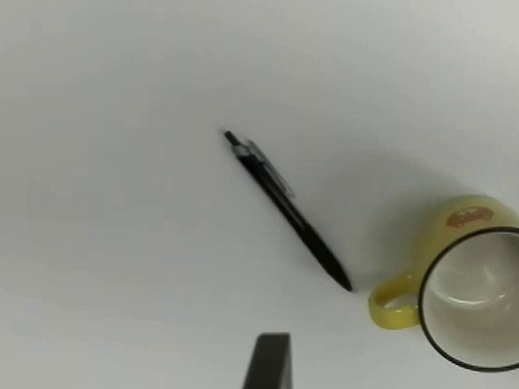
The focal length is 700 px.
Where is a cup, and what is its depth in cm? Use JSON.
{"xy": [443, 234], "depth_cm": 43.7}
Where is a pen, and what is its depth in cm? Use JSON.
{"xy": [291, 213], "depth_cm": 48.7}
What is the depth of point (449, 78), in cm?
46.0
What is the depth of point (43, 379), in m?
0.542
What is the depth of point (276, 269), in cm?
51.0
